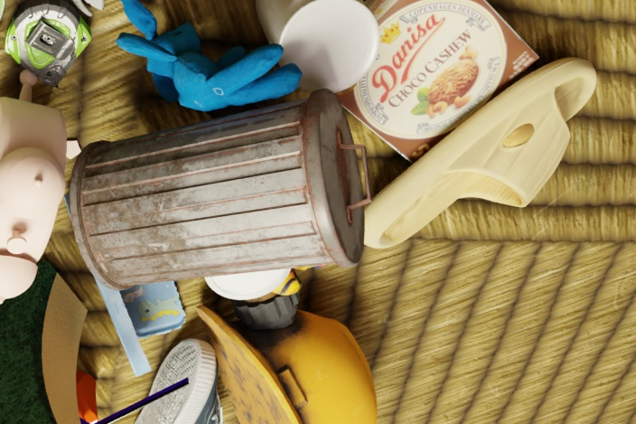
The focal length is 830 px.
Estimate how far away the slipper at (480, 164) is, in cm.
75.5
